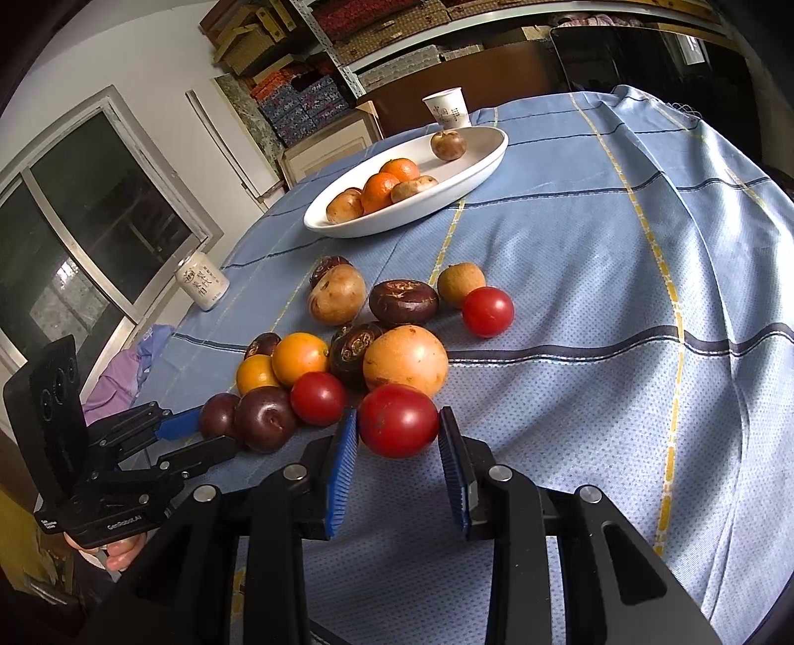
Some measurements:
Suppose a laser rangefinder on the camera measures both. Which reflection returns sooner, the yellow-brown blemished fruit at (461,278) or the red tomato at (398,419)?
A. the red tomato
B. the yellow-brown blemished fruit
A. the red tomato
A scan reads the image's pixels row by row starting from the bottom. Which does it reach first, the paper cup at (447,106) or the yellow-brown blemished fruit at (461,278)?
A. the yellow-brown blemished fruit
B. the paper cup
A. the yellow-brown blemished fruit
If they were exactly equal in size, which would fill less of the frame: the red tomato at (398,419) or the paper cup?
A. the red tomato
B. the paper cup
B. the paper cup
With depth measured from the camera, does `depth(the paper cup) < depth(the yellow-brown blemished fruit at (461,278))` hold?
A. yes
B. no
B. no
